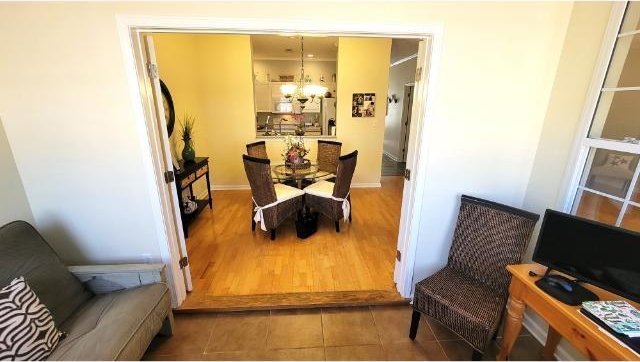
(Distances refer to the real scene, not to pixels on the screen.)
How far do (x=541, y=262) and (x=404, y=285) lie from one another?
3.20ft

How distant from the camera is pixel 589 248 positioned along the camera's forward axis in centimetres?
125

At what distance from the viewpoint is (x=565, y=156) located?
63.4 inches

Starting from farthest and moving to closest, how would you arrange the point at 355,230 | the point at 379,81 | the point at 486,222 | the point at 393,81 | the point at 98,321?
the point at 393,81 > the point at 379,81 > the point at 355,230 > the point at 486,222 > the point at 98,321

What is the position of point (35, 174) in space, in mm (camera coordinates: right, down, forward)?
(-1865, -43, 1703)

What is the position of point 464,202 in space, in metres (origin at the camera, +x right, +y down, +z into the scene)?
(1.02, 0.15, 1.83)

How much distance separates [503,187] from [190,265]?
2.85 meters

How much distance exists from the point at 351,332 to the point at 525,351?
1.16 metres

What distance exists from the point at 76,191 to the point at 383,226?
10.1ft

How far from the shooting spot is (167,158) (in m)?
1.88

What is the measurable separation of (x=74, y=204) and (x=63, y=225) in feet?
0.66

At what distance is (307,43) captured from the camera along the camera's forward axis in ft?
17.0

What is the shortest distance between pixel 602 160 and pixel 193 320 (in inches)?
113

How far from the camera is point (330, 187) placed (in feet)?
11.0

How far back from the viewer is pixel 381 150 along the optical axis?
5031mm

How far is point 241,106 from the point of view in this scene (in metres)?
4.56

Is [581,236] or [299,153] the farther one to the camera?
[299,153]

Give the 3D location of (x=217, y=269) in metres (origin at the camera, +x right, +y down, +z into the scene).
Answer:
(-1.00, 0.87, 2.54)

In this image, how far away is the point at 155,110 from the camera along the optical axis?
1.78 meters

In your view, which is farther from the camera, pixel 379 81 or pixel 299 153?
pixel 379 81

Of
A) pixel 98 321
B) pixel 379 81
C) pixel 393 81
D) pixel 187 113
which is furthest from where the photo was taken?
pixel 393 81

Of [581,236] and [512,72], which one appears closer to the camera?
[581,236]

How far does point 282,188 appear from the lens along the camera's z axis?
3.25 m
